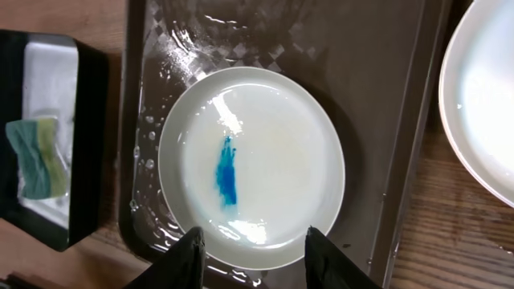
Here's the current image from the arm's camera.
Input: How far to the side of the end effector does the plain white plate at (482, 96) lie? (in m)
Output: 0.157 metres to the right
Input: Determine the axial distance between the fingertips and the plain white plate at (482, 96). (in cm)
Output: roughly 10.6 centimetres
